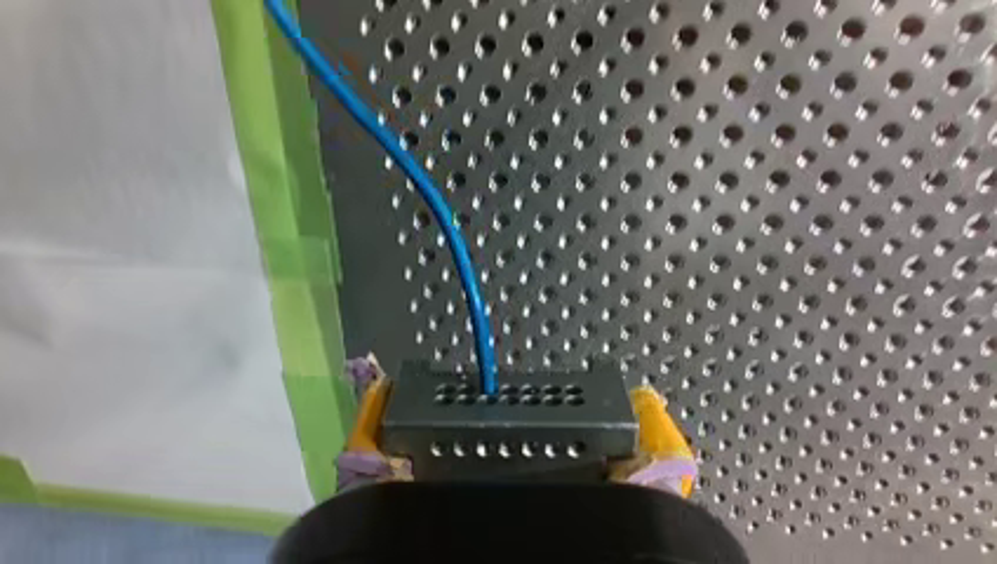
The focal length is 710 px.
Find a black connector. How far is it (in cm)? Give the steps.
Pixel: (506, 421)
Edges: (384, 420), (633, 420)
Size in the image = 633 - 384 = 249 px
True size ≈ 4.2 cm
Depth = focal length × true size / size in the image = 710 × 4.2 / 249 = 12.0 cm
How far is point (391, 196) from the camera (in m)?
0.338
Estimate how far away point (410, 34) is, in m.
0.296
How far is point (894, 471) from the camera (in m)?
0.365
